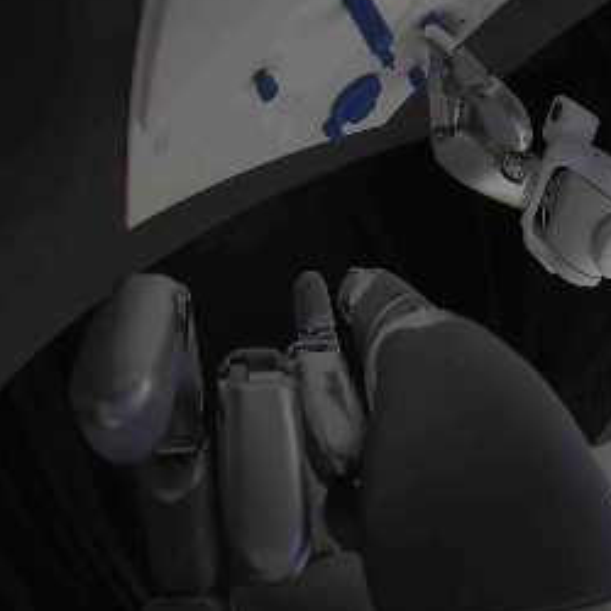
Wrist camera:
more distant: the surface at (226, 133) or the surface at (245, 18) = surface at (226, 133)
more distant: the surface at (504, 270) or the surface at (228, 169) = surface at (504, 270)
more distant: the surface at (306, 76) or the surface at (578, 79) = surface at (578, 79)
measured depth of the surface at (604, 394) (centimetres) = 86.4
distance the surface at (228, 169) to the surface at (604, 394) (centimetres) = 134.5
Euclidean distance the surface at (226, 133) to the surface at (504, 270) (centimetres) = 87.3
